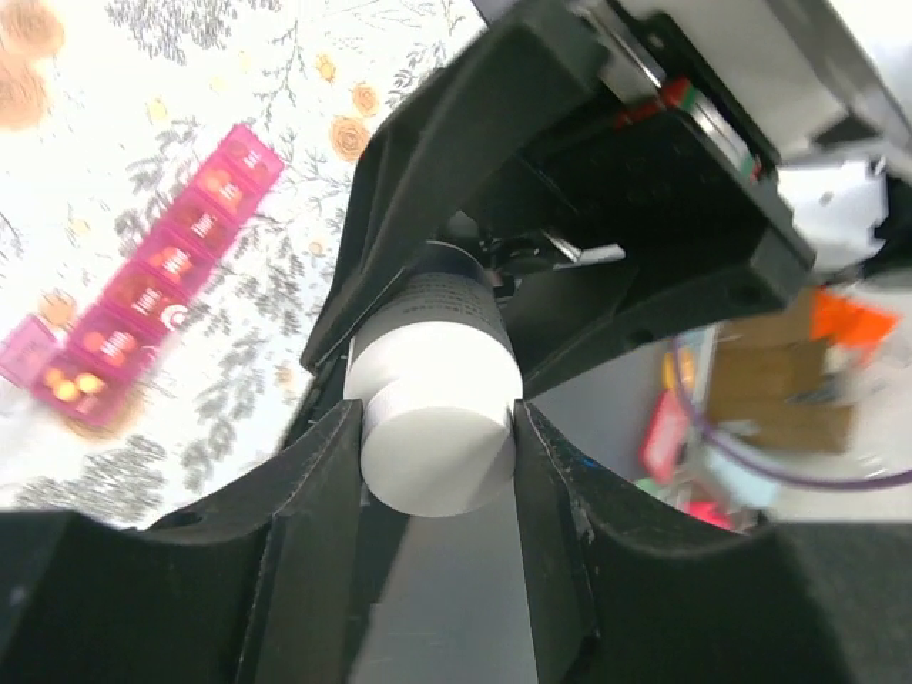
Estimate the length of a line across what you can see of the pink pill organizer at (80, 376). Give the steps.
Actual span ≈ 19.7 cm
Edges: (42, 401), (245, 127)
Apparent span = √((245 − 42)² + (401 − 127)²) = 341 px
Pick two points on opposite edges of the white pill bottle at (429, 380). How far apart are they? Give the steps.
Actual span ≈ 4.4 cm
Edges: (353, 398), (515, 362)
Apparent span = √((515 − 353)² + (398 − 362)²) = 166 px
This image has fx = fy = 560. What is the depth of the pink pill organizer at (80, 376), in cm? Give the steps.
Depth = focal length × actual span ÷ apparent span = 560 × 19.7 ÷ 341 = 32.4 cm
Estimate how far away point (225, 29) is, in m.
0.372
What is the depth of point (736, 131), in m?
0.129
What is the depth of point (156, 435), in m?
0.325
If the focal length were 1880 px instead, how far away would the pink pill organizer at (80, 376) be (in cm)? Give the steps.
Depth = focal length × actual span ÷ apparent span = 1880 × 19.7 ÷ 341 = 108.6 cm
